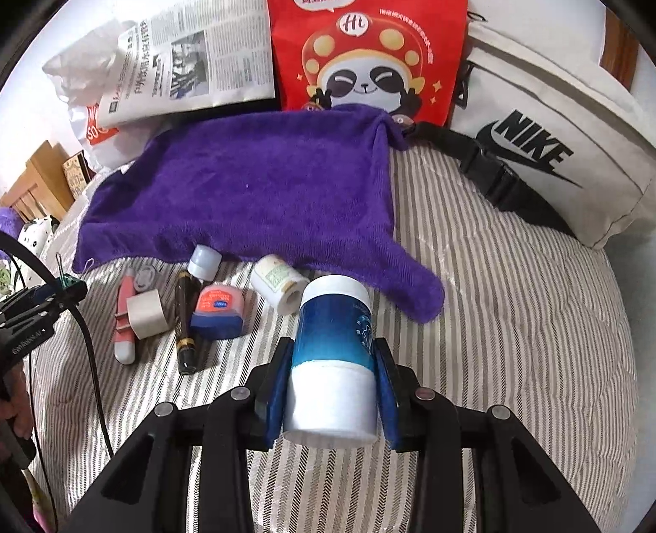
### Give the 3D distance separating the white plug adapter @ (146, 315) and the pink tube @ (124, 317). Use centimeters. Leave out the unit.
3

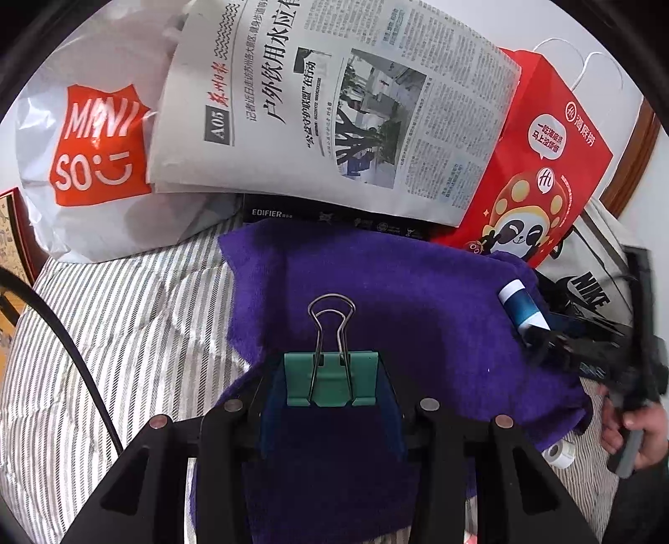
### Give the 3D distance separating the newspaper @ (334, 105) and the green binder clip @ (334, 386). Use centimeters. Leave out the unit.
17

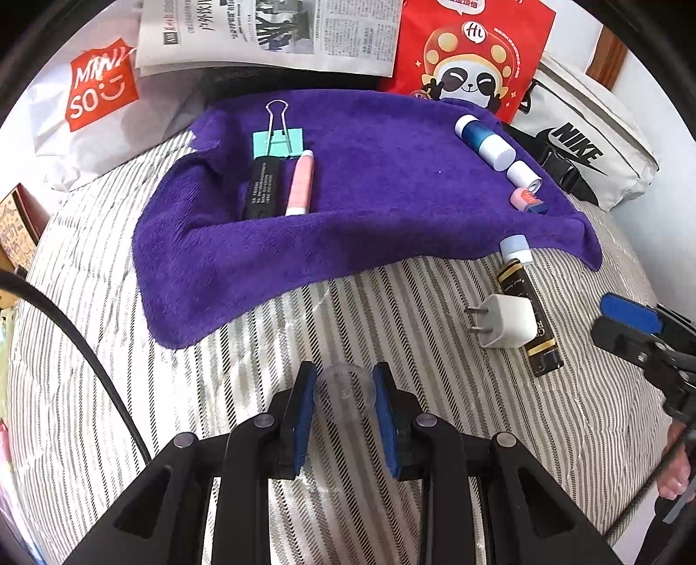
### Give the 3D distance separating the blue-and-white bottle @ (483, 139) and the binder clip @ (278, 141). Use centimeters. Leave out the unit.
21

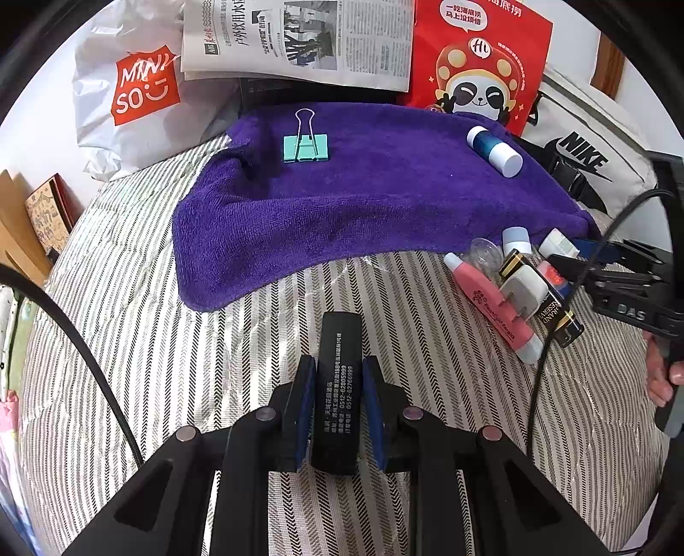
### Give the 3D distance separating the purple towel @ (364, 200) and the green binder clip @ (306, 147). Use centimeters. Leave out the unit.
12

